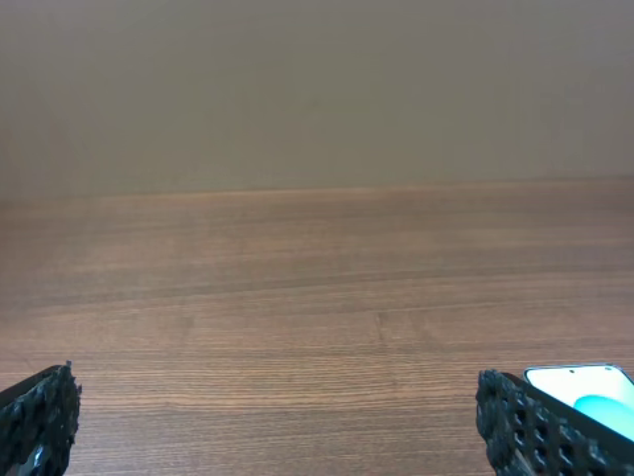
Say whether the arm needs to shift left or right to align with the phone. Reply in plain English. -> The lateral correction needed for the phone is to the right.
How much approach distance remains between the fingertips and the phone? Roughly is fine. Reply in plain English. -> Looking down the gripper's axis, the fingertips are behind the phone by 6in.
